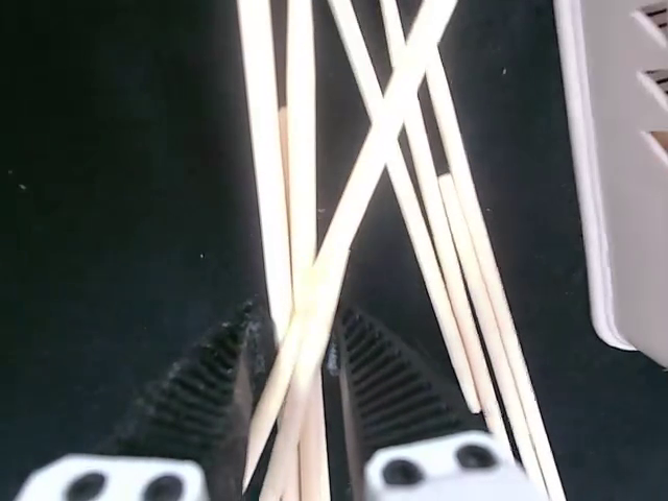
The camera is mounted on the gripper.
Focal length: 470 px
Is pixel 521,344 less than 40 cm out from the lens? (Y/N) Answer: Y
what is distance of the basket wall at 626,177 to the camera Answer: 14.1 cm
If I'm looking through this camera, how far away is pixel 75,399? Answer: 15.9 cm
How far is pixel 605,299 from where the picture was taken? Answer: 16.8 cm
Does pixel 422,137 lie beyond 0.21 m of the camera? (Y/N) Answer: N
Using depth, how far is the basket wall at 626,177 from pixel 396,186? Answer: 6.7 cm
